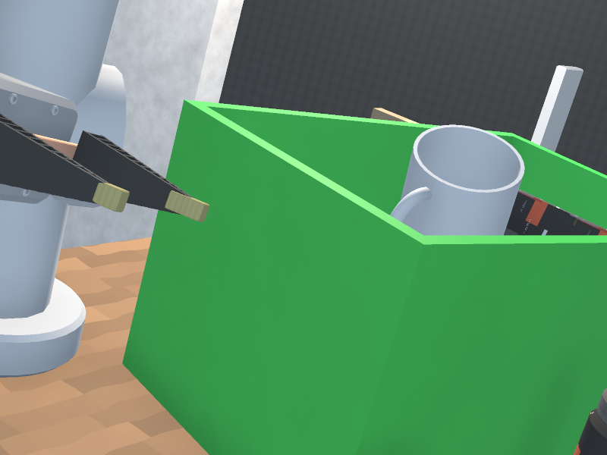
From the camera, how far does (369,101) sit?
4020 millimetres

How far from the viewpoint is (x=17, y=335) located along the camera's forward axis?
2.413 feet

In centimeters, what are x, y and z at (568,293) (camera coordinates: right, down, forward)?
(17.5, 4.3, 67.4)

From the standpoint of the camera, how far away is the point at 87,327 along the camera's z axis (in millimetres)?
854

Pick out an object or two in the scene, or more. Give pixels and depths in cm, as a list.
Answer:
- mug (463, 167): 81.1 cm

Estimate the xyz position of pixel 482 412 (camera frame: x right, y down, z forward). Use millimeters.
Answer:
(117, 122, 669)

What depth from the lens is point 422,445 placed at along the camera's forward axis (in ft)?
2.108

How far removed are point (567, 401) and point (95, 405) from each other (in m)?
0.341

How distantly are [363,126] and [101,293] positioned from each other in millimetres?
285

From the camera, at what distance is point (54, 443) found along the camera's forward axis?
682 millimetres

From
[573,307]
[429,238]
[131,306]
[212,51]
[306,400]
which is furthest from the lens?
[212,51]

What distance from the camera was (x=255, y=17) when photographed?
401.9 centimetres

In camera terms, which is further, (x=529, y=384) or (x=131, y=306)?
(x=131, y=306)

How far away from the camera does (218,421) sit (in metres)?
0.711

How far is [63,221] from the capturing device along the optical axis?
765mm

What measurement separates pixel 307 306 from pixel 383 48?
134.41 inches

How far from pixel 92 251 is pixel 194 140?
1.052 feet

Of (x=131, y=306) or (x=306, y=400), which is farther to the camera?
(x=131, y=306)
